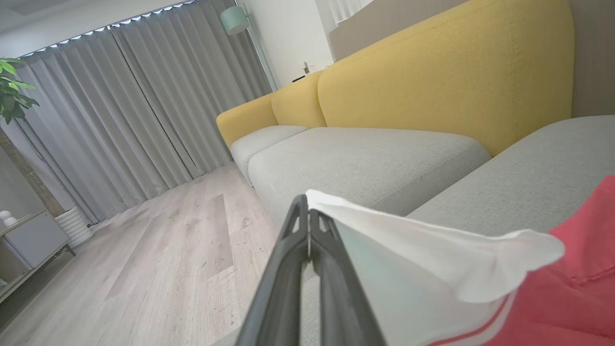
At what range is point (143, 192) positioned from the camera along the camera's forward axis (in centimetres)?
303.3

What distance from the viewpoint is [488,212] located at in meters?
0.31

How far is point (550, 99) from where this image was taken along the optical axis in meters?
0.58

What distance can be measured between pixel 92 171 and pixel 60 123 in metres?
0.62

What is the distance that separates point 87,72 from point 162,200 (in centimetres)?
167.8

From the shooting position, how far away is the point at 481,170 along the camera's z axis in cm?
44.8

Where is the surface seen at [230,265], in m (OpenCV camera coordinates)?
(-0.353, 0.380, 1.081)

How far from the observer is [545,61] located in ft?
1.78

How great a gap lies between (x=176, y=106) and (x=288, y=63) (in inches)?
62.48

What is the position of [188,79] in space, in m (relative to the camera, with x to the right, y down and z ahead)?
(-1.498, -1.309, 2.931)

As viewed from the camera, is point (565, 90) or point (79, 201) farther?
point (79, 201)

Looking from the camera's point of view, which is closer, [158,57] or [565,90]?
[565,90]

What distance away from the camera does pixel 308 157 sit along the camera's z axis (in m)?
0.88

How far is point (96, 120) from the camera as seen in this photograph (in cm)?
269.7

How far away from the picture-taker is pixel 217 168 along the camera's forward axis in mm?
3267

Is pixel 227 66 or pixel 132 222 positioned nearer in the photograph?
pixel 132 222

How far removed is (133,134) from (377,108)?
3.08 metres

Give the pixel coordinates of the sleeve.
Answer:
(433,260)
